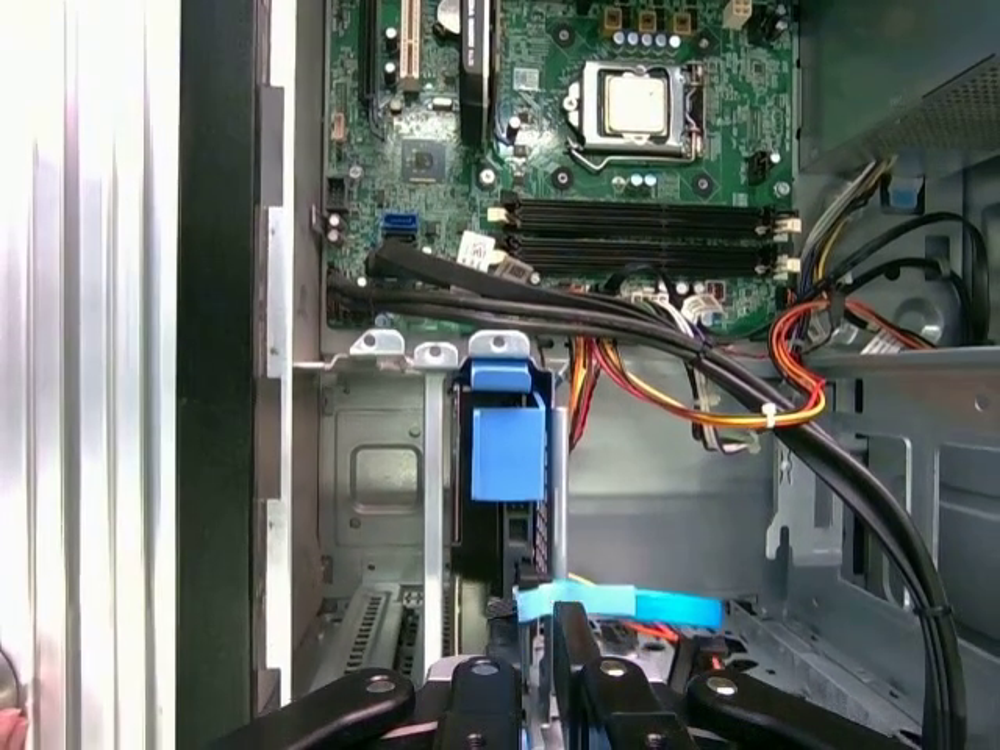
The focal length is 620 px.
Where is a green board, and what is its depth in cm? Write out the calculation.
Location: (747, 77)
Edges: (330, 138), (791, 138)
Apparent span = 791 − 330 = 461 px
Physical span ≈ 24.5 cm
Distance = focal length × physical span ÷ apparent span = 620 × 24.5 ÷ 461 = 33.0 cm
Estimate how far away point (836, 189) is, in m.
0.343
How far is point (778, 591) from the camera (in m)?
0.346
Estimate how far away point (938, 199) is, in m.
0.349
